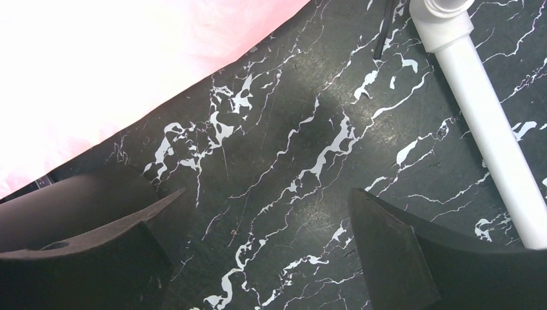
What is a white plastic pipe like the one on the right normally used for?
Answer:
carrying water or waste
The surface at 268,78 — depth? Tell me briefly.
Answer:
262 mm or so.
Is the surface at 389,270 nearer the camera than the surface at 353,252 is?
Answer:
Yes.
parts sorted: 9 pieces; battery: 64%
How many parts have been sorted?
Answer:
9 pieces
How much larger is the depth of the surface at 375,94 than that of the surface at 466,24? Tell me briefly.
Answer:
The surface at 375,94 sits 49 mm further back.
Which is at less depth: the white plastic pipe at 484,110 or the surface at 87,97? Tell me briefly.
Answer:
The closer one is the white plastic pipe at 484,110.
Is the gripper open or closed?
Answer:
The gripper is open.
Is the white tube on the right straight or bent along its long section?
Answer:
Its long section is straight.
